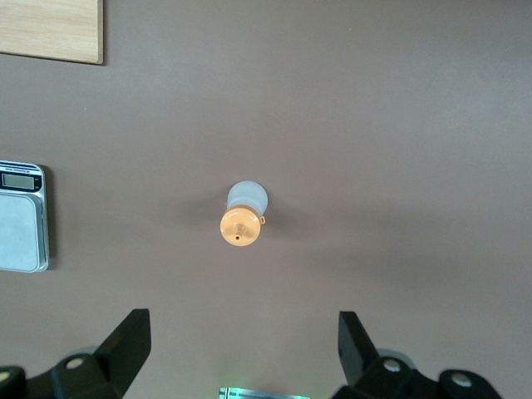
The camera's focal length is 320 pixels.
Input: With a tolerance of 2 inches, is the gripper pointed at the bottle at (243, 214)?
A. Yes
B. No
Output: A
Input: How far away along the pointing direction is the bottle at (243, 214) from the gripper fingertips?
A. 5 inches
B. 40 inches
C. 20 inches
D. 10 inches
Output: D
